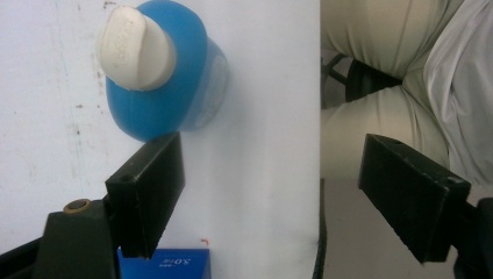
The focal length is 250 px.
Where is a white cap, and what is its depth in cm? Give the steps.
Location: (136, 54)
Edges: (119, 85), (153, 21)
Size in the image = √((153 - 119)² + (85 - 21)²) = 72 px
Actual size ≈ 3.2 cm
Depth = focal length · actual size / size in the image = 250 · 3.2 / 72 = 11.1 cm
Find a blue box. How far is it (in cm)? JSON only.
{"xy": [174, 264], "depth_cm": 29.4}
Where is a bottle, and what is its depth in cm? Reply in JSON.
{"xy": [163, 63], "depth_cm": 11.9}
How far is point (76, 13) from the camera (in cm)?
28.5
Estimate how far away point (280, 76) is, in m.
0.293
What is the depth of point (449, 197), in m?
0.066
